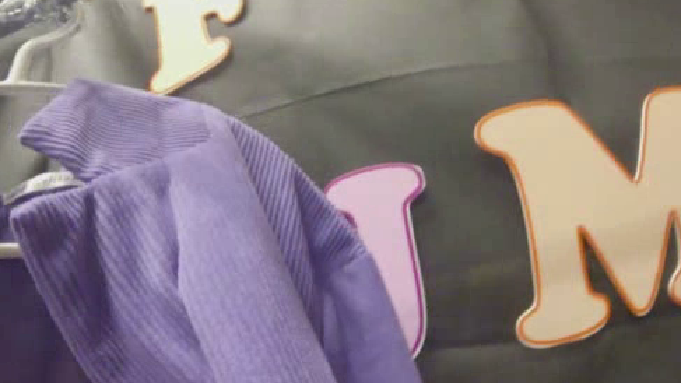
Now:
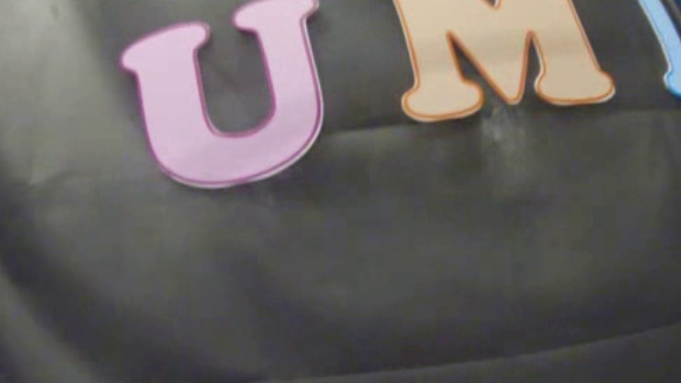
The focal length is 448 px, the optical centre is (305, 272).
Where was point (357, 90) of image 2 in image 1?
[465, 297]
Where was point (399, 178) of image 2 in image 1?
out of view
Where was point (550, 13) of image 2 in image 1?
out of view
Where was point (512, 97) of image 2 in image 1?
[642, 306]
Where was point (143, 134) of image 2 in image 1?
hidden
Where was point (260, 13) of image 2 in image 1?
[357, 191]
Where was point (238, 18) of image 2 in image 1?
[331, 196]
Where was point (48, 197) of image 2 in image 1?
hidden
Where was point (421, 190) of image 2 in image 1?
out of view
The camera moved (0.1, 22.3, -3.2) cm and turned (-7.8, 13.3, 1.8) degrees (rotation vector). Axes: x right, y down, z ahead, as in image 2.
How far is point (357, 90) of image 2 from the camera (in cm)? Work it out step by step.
In image 1: (465, 297)
Lens distortion: too large to triangulate
Estimated depth ≈ 51.2 cm
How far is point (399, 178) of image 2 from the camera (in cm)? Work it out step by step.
In image 1: out of view, so can't triangulate
Estimated depth ≈ 52.2 cm
